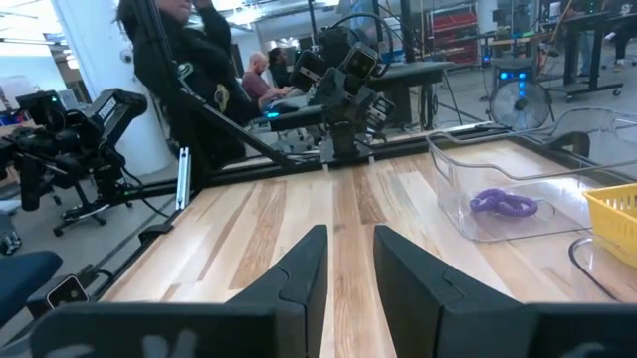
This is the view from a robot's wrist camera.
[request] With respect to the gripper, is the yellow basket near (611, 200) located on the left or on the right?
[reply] right
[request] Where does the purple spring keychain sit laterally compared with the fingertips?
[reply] 0.247 metres right
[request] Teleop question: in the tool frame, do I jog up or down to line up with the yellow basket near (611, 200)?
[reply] down
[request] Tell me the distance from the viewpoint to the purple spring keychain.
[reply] approximately 0.434 metres
